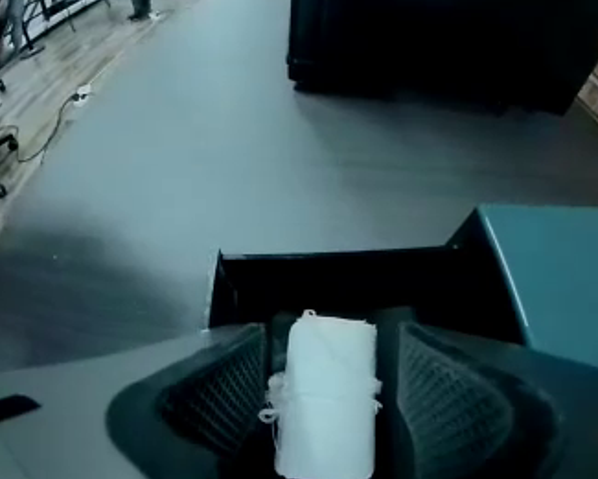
Would you say the spot seen at (302, 275) lies more than 2 in from where the camera is? True or false? True
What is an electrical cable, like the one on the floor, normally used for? It is used to carry electricity to a device.
distance camera point (523, 299)
I need it in inches. A rough figure will do. Approx. 4 in
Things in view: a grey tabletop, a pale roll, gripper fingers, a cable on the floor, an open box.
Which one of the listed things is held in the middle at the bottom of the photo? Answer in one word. Roll
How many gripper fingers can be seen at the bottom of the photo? Two gripper fingers
